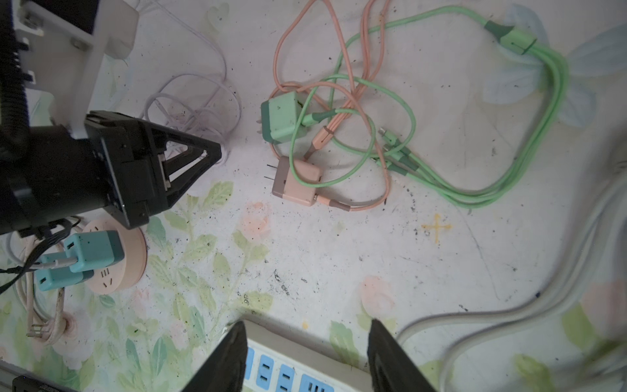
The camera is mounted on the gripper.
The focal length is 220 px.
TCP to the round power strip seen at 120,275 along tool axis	6.4in.
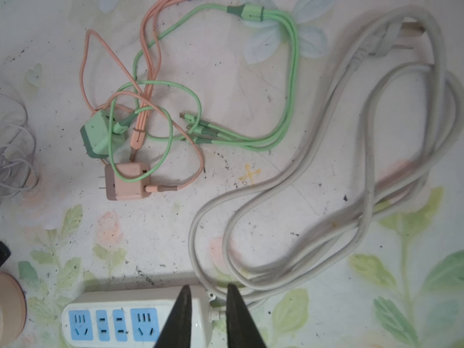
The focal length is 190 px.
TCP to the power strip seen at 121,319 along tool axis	2.9in.
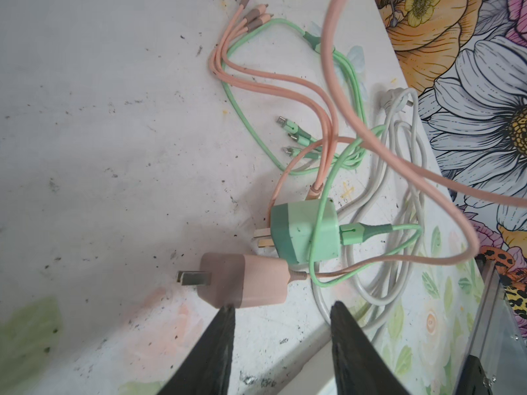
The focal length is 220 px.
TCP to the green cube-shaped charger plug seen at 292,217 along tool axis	2.6in.
